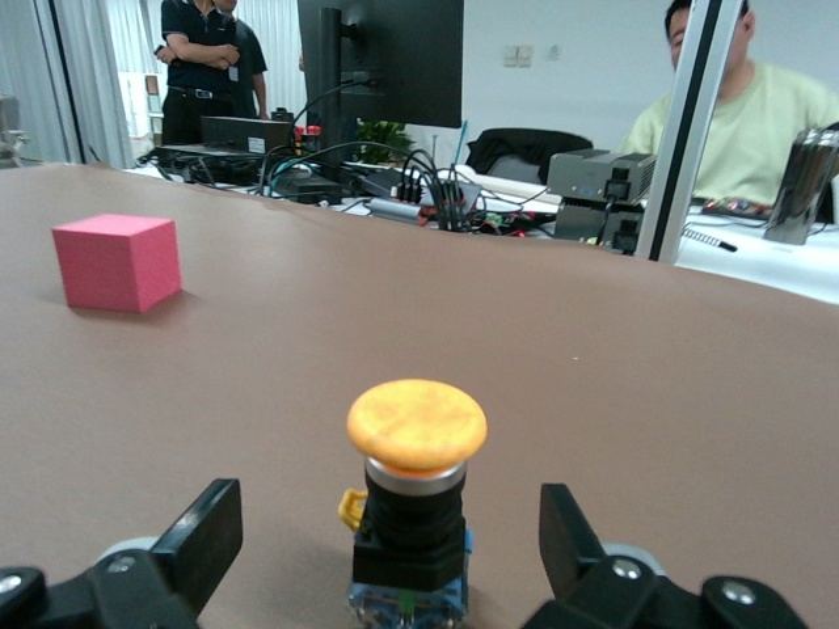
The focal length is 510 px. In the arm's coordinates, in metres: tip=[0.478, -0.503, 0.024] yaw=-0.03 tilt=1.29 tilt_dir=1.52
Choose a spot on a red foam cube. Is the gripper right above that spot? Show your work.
Red foam cube: at (118, 261)
Spot straight below the gripper: (391, 512)
Error right in the image ≈ -0.208 m
Error up in the image ≈ 0.222 m
Image right, in the arm's axes = (cos(yaw), sin(yaw)) = (cos(-0.03), sin(-0.03)) = (1.000, -0.030)
Image up, in the arm's axes = (-sin(yaw), cos(yaw)) = (0.030, 1.000)
Move = error right × image right + error up × image up = -0.208 × (1.000, -0.030) + 0.222 × (0.030, 1.000) = (-0.201, 0.228) m
New position = tip + move = (0.478, -0.503) + (-0.201, 0.228) = (0.277, -0.275) m
Length of the move = √((-0.201)² + 0.228²) = 0.304 m
Lined up (within 0.02 m)? 0.304 ≥ 0.02, so no
